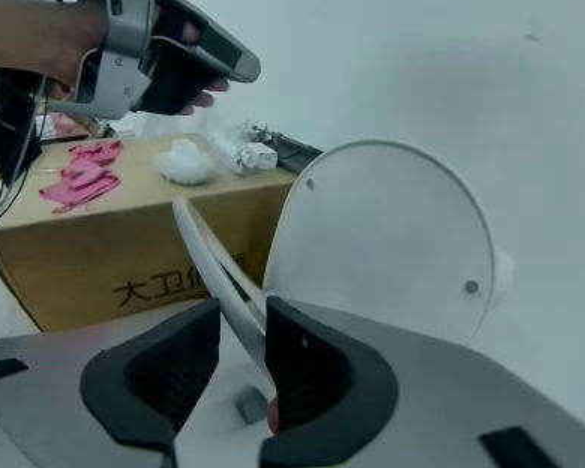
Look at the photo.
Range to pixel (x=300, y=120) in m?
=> 0.654 metres.
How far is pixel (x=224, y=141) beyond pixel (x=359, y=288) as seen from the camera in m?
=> 0.330 metres.
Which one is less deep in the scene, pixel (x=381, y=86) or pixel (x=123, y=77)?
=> Pixel (x=123, y=77).
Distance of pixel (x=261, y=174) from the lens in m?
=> 0.574 metres.
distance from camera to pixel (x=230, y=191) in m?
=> 0.462 metres.
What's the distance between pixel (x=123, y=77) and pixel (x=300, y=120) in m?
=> 0.618 metres.
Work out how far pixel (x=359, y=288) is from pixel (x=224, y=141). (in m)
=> 0.602 metres.
